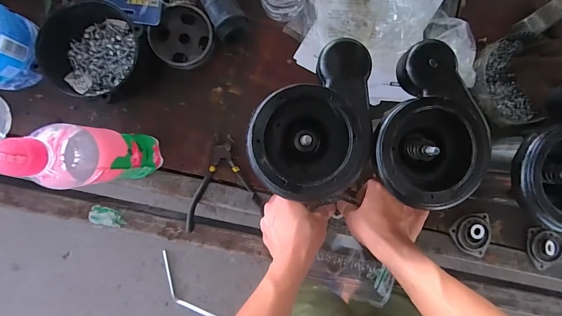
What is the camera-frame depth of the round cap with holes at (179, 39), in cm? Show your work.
Edges: (183, 0), (183, 70)
Actual span across the view ≈ 9.9 cm
Span in pixels = 70 - 0 = 70 px
Focal length ≈ 340 px
Depth = focal length × actual span / span in pixels = 340 × 9.9 / 70 = 48.1 cm
